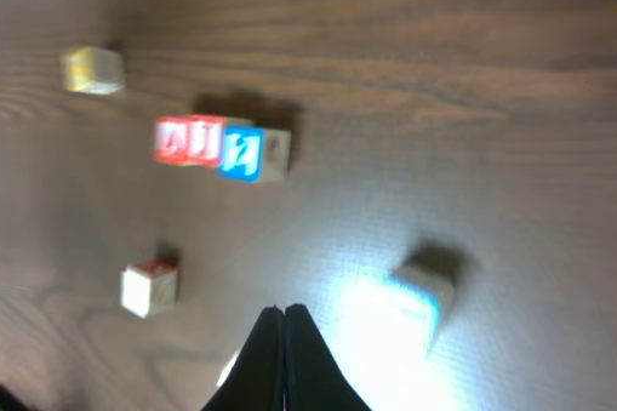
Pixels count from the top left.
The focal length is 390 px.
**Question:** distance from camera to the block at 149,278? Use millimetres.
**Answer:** 302 millimetres

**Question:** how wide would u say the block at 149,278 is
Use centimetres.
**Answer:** 4.3 centimetres

